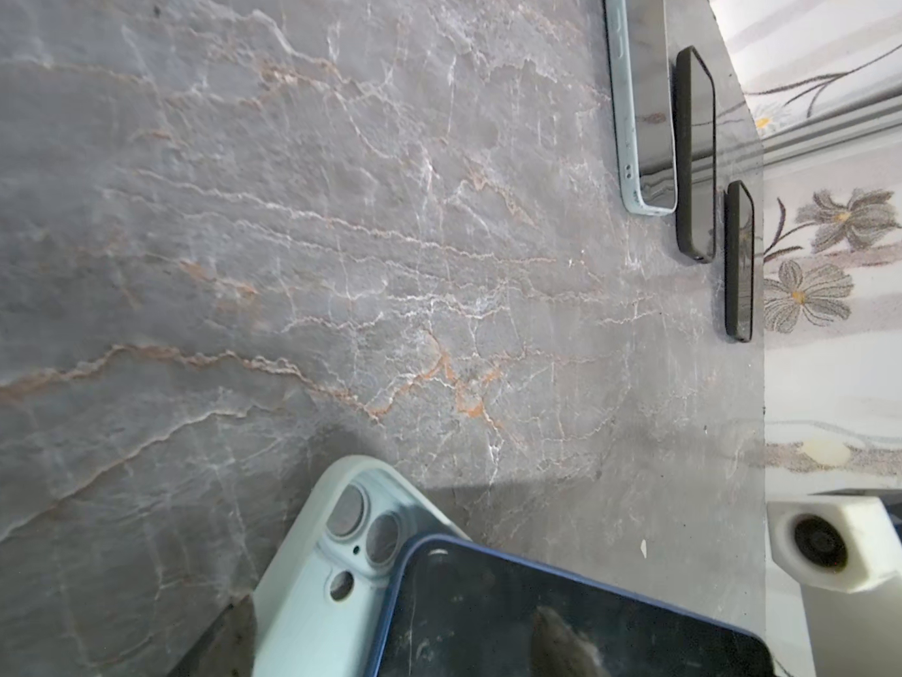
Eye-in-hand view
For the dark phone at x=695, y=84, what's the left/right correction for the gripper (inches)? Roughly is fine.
right 10 inches
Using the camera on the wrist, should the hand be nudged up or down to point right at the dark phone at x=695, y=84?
up
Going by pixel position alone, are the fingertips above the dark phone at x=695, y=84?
no
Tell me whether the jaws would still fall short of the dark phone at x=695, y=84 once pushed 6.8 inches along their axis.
yes
